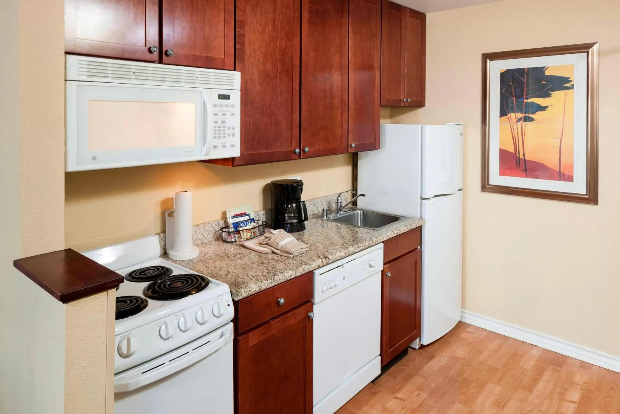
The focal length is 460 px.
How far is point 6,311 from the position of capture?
1377mm

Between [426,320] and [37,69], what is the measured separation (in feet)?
8.84

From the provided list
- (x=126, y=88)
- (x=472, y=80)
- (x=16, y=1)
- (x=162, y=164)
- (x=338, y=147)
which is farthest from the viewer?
(x=472, y=80)

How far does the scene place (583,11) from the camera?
9.24 feet

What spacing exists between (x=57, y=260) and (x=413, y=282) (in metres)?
2.27

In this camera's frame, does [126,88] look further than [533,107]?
No

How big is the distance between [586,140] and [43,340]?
305cm

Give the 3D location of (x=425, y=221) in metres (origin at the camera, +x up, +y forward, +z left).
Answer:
(-0.09, 3.02, -0.76)

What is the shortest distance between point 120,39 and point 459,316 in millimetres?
2957

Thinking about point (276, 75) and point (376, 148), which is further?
point (376, 148)

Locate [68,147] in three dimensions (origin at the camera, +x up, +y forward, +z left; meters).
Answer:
(0.20, 1.53, 0.81)

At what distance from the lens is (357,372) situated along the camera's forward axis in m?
2.60

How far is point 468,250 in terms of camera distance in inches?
139

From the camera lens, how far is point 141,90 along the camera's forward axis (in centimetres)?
170

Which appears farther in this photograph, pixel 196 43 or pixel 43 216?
pixel 196 43

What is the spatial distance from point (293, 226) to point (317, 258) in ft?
1.65

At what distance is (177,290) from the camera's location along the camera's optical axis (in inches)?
68.1

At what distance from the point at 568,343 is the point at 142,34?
3.17 m

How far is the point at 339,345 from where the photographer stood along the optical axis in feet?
7.98

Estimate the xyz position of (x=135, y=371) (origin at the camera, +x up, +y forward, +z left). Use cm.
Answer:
(-52, 145, 55)

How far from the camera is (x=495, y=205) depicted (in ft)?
11.0

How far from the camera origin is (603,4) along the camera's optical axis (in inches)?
108

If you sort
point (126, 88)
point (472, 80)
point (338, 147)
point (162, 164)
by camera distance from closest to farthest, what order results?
point (126, 88) < point (162, 164) < point (338, 147) < point (472, 80)
